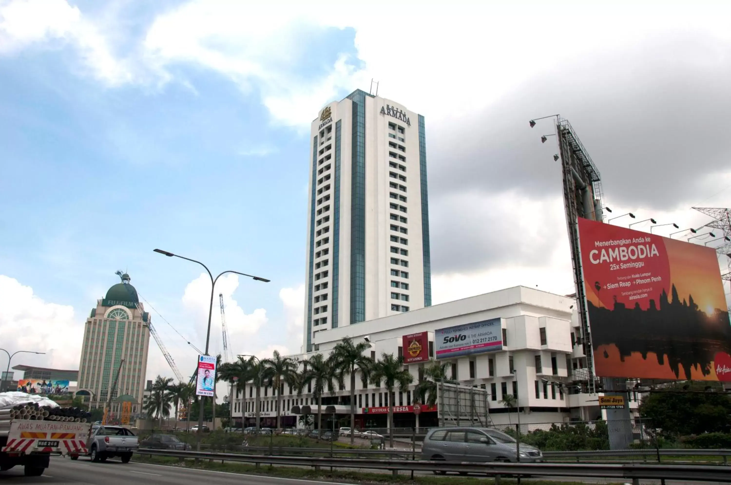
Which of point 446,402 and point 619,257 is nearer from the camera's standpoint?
point 446,402

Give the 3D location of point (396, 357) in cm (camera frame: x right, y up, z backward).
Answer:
(426, -1583, -7975)

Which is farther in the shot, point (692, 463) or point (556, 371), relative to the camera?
point (556, 371)

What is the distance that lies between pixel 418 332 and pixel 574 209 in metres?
39.2

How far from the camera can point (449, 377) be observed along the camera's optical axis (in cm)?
7456

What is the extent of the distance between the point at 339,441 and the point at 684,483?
4265 centimetres

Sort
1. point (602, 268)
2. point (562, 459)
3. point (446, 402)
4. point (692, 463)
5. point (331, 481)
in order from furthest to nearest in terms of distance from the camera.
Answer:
point (602, 268) > point (446, 402) > point (562, 459) > point (331, 481) > point (692, 463)

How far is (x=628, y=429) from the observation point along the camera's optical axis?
29.6 metres

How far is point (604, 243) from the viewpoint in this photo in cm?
3772

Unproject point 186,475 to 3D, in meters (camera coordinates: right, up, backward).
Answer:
(-6.44, -8.39, -20.80)

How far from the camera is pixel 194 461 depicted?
92.5ft

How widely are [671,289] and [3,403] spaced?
37683mm

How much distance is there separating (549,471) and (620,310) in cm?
2424

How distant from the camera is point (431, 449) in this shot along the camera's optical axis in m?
22.2

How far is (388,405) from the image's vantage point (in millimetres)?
79625

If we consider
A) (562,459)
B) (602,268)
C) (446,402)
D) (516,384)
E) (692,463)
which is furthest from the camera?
(516,384)

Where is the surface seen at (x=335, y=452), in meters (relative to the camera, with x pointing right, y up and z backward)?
(-1.54, -10.80, -29.62)

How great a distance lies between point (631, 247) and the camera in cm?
3816

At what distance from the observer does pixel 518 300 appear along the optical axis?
72250 mm

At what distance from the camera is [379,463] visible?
59.9ft

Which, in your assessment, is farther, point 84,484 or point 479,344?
point 479,344

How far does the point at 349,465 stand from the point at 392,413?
49115 millimetres

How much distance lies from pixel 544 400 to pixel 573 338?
914cm
